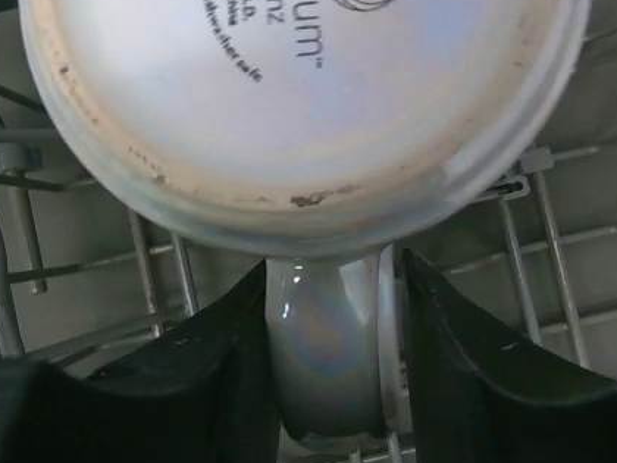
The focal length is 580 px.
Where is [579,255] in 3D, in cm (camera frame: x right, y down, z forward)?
(9.4, 0.8, 19.5)

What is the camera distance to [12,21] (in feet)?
0.680

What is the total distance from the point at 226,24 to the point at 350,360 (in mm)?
67

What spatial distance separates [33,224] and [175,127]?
0.122 m

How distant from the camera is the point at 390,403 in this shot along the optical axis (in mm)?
117

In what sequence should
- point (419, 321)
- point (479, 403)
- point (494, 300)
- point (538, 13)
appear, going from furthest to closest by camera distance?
point (494, 300) > point (419, 321) > point (538, 13) > point (479, 403)

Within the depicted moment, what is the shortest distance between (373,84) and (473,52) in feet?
0.052

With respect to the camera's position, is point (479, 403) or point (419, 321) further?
point (419, 321)

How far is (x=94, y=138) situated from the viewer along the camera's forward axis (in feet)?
0.296

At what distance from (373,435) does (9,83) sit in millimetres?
176

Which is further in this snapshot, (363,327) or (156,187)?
(363,327)

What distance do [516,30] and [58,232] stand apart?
0.548 ft

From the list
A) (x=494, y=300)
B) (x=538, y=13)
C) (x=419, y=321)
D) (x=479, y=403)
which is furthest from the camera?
(x=494, y=300)

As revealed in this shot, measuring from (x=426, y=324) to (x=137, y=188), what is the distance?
0.053 metres

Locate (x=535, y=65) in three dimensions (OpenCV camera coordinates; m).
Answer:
(0.034, -0.025, 0.083)

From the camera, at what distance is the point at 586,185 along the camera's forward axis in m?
0.195

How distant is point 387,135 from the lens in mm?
85

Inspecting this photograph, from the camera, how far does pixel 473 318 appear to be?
9.7cm

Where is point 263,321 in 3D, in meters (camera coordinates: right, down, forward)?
(-0.008, 0.016, 0.109)

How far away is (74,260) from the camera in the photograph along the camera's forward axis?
20.0 centimetres

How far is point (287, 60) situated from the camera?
0.287 ft

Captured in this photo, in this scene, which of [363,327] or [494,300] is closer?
[363,327]

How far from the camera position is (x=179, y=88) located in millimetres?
90
